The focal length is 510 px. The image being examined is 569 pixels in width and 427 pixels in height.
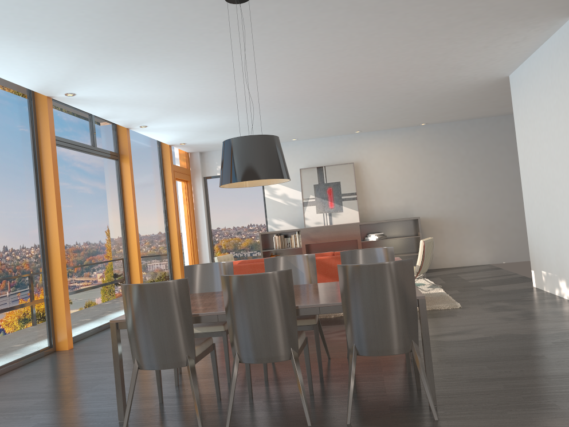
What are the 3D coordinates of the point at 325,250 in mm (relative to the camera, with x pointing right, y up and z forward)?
(859, -786, 10734)

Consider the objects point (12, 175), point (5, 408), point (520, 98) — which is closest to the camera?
point (5, 408)

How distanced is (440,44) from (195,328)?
417cm

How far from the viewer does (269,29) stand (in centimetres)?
489

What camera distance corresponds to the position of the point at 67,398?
4.24 metres

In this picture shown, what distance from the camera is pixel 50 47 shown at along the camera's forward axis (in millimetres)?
4794

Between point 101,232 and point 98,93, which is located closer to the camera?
point 98,93

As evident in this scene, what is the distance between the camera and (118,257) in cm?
819

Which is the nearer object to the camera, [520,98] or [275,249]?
[520,98]

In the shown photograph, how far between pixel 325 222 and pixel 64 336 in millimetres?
6148

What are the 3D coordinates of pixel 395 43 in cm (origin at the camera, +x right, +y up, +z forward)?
(124, 189, 566)

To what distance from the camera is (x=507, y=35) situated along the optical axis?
5765 millimetres

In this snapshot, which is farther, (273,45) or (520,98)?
(520,98)

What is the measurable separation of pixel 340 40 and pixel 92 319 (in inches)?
199

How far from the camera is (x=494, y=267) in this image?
10294 millimetres

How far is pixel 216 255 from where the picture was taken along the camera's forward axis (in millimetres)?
11830

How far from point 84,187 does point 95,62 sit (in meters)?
2.54

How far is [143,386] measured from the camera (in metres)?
4.37

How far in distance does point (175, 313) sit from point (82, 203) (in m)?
4.57

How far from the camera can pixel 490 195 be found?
10.9 m

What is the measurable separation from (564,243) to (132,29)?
545 centimetres

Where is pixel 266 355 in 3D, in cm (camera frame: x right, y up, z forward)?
(-11, -90, 324)

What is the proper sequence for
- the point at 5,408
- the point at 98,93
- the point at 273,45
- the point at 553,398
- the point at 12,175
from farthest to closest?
the point at 98,93 → the point at 12,175 → the point at 273,45 → the point at 5,408 → the point at 553,398
